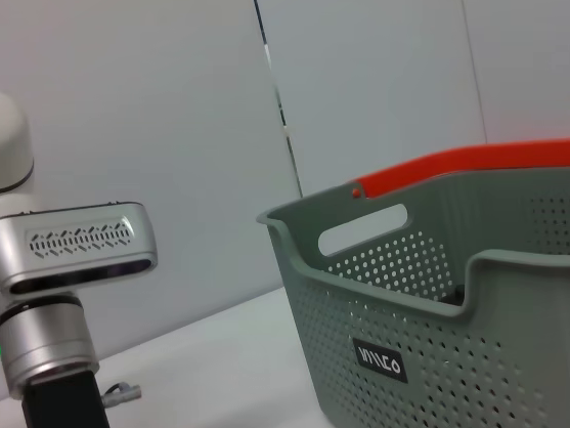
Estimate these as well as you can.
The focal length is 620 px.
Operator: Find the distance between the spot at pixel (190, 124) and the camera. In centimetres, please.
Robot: 90.3 centimetres.
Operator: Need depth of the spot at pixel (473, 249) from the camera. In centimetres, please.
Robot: 66.1 centimetres.
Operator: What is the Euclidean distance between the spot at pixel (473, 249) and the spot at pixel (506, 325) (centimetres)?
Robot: 35.1 centimetres.
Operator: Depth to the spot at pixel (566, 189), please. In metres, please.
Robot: 0.564 metres.
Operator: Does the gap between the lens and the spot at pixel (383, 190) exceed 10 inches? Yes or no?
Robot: Yes.
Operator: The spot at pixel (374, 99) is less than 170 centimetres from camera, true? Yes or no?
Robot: Yes.
